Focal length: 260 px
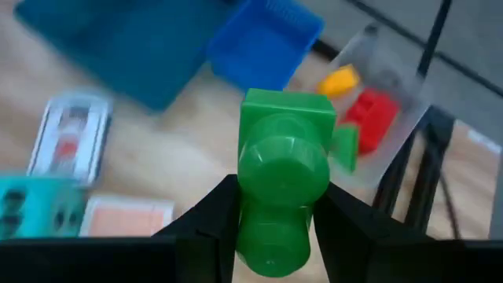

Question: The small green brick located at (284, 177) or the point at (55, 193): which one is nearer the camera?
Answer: small green brick located at (284, 177)

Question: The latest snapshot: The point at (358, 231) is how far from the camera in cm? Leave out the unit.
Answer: 6.5

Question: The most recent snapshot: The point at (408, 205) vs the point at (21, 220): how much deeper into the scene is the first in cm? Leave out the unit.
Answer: 16.7

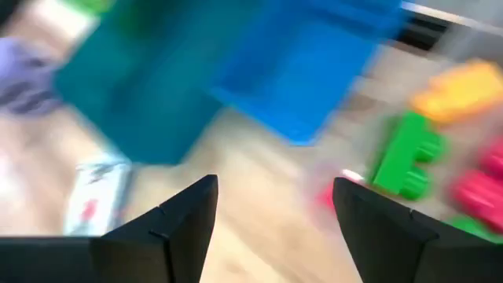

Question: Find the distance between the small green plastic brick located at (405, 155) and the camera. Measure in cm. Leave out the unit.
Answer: 18.7

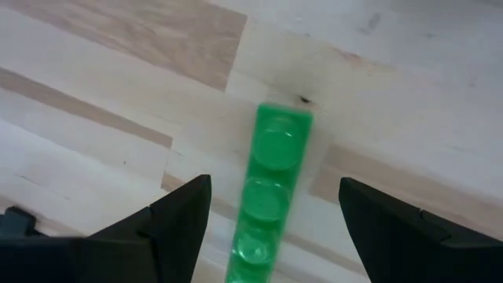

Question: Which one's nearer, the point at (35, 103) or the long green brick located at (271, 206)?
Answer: long green brick located at (271, 206)

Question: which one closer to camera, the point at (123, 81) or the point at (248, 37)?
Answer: point at (248, 37)

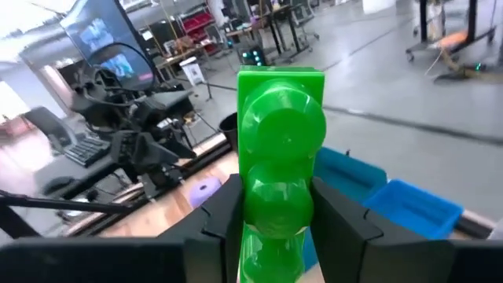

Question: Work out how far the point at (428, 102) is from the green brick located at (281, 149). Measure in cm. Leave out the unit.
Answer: 274.3

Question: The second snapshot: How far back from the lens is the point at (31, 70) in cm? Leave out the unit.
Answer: 33.9

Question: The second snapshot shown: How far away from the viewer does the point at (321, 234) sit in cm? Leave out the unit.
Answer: 22.2

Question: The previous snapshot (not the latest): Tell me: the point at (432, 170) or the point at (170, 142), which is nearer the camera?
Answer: point at (432, 170)

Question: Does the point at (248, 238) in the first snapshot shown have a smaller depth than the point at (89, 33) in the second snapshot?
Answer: Yep.

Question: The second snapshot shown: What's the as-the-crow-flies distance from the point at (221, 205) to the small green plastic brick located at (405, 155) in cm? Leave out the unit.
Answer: 17.0

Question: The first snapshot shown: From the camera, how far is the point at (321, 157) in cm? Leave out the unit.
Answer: 7.9

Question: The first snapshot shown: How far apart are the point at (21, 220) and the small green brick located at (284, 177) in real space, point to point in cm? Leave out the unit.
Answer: 24.0

